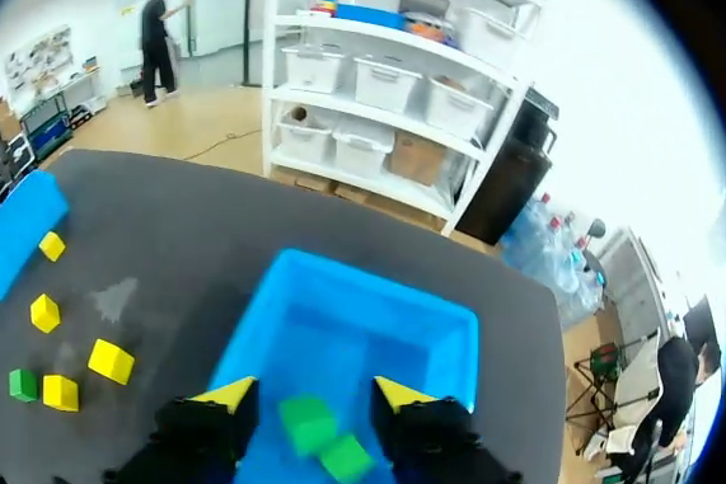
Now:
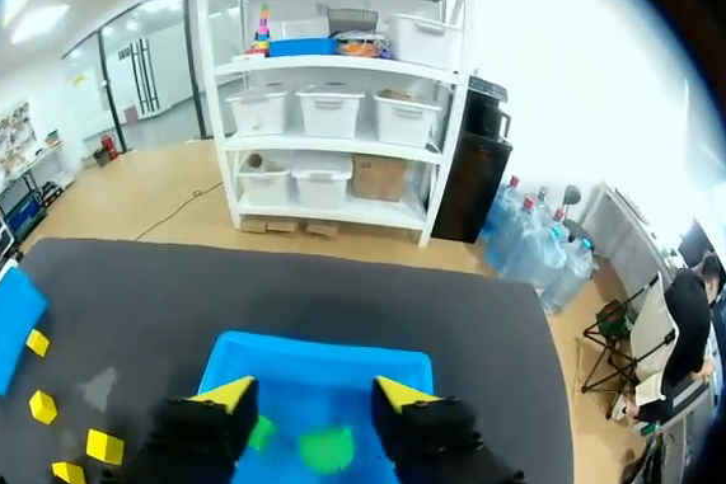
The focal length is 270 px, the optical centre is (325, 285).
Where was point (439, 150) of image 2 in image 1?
[482, 147]
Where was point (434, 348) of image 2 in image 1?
hidden
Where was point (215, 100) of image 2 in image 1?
[271, 48]
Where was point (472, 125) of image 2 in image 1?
[519, 132]
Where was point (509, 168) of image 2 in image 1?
[543, 184]
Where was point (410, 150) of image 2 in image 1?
[454, 139]
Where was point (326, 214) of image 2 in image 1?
[357, 181]
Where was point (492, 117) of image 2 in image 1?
[540, 131]
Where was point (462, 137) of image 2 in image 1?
[507, 141]
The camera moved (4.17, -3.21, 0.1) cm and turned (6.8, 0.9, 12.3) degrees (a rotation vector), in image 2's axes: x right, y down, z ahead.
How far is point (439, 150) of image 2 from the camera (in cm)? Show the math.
In image 1: (482, 147)
Lens distortion: too large to triangulate
Depth: about 109.0 cm
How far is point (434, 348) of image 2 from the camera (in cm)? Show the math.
In image 1: hidden, so can't triangulate
Depth: about 27.6 cm
